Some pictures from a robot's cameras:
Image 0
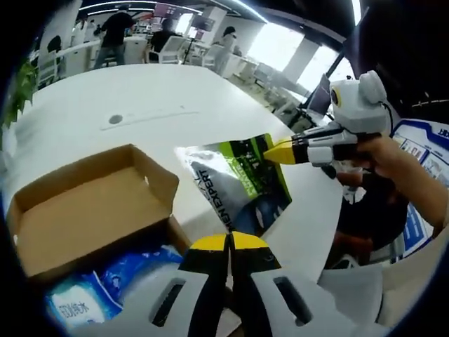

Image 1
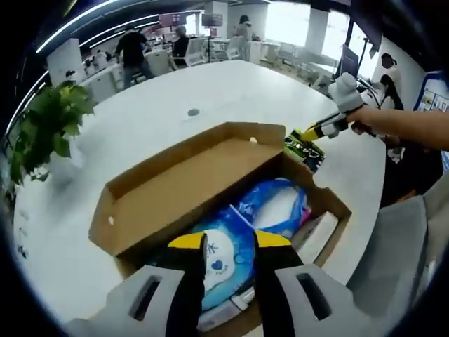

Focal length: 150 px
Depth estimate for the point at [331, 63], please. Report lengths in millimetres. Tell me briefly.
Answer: 2659 millimetres.
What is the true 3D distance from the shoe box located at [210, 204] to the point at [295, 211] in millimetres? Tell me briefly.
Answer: I'd say 123 millimetres.
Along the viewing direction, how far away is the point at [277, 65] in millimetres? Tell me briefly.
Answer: The camera is 3672 millimetres from the point at [277, 65].
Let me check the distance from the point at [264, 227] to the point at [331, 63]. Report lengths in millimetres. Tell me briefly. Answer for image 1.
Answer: About 4842 millimetres apart.
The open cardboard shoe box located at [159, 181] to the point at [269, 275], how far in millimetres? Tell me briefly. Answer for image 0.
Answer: Around 140 millimetres.
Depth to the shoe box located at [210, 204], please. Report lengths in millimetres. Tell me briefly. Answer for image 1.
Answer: Roughly 179 millimetres from the viewpoint.
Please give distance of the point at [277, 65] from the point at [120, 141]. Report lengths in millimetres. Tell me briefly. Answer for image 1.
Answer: Around 4921 millimetres, point to point.
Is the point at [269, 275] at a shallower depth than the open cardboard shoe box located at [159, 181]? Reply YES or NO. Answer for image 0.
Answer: YES
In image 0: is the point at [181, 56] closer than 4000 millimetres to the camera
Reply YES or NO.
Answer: YES
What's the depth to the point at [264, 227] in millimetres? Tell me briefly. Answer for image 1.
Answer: The point at [264, 227] sits about 188 millimetres away.
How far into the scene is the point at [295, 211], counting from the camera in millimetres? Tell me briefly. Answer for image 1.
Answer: I'd estimate 195 millimetres.
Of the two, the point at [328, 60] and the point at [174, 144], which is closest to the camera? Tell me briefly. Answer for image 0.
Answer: The point at [174, 144] is nearer.
